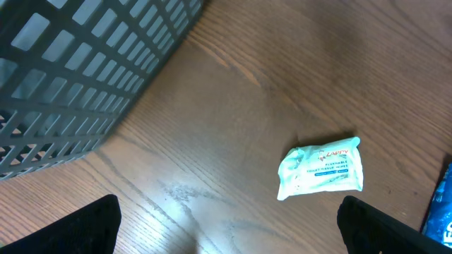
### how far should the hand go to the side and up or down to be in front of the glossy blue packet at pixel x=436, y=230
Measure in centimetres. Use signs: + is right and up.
+31.5, -21.8

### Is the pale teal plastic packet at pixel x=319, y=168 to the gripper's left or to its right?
right

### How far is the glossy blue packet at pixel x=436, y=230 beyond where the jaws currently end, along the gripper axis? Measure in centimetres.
16.9

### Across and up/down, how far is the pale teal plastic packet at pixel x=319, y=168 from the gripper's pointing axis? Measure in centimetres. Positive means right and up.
+13.6, -13.0

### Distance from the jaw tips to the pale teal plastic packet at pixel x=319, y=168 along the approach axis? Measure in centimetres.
20.6

